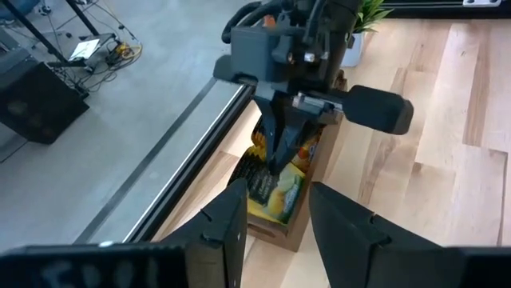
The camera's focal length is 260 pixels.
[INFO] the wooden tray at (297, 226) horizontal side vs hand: Right
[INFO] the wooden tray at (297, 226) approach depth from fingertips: 14 centimeters
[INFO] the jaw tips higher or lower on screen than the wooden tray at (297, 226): Higher
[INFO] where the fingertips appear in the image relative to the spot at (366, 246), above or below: Above
